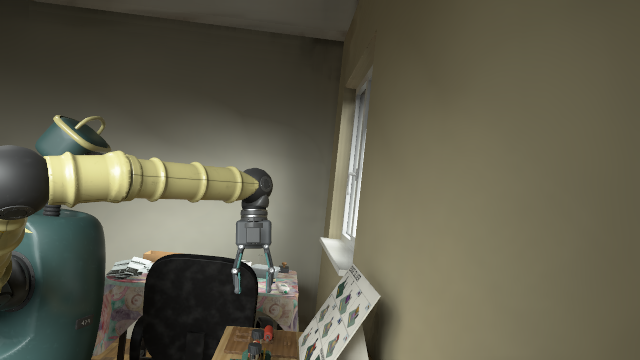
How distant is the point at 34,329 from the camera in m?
1.080

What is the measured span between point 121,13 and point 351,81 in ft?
6.322

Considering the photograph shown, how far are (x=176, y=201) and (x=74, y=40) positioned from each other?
1464 mm

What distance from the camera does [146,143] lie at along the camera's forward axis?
334.8 centimetres

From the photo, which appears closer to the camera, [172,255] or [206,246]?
[172,255]

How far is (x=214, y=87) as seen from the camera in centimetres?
339.2

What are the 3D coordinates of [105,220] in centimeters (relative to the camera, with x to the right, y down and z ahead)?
(-165.0, 31.2, 331.7)

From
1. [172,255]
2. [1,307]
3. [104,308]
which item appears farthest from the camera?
[104,308]

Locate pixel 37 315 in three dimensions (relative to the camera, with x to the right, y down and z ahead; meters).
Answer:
(-0.709, 0.340, 1.082)

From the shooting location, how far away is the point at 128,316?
2102 millimetres

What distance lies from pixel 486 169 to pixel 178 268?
128.7 cm

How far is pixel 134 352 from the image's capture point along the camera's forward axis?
1734 mm

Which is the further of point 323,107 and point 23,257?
point 323,107

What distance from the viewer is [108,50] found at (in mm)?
3339

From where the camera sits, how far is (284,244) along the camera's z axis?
341.0cm

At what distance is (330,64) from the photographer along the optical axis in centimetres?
345.9

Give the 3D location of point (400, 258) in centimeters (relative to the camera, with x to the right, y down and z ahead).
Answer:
(21.2, 20.6, 113.3)

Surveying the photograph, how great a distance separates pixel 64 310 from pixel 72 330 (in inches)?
2.60

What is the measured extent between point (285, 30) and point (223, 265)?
2.281 metres

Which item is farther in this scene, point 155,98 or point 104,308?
point 155,98

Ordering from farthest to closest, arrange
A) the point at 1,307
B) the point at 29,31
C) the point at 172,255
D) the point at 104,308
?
1. the point at 29,31
2. the point at 104,308
3. the point at 172,255
4. the point at 1,307

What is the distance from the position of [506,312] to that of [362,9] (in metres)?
2.243

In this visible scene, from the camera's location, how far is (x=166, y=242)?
3346 millimetres
